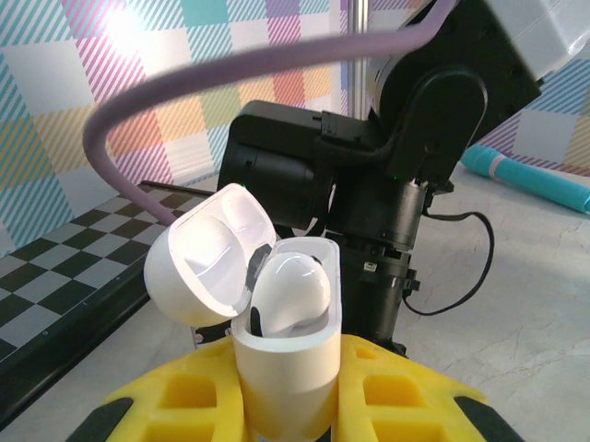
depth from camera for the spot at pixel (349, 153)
about 191mm
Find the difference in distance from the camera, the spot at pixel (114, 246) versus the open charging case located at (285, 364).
about 364mm
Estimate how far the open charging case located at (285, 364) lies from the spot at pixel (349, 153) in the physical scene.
about 147mm
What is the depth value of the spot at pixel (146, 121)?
about 608mm
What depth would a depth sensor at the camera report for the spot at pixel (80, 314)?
about 330mm
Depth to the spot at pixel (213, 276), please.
about 70mm
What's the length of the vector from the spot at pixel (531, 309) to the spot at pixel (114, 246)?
about 451mm
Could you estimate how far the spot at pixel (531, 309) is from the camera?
about 348mm
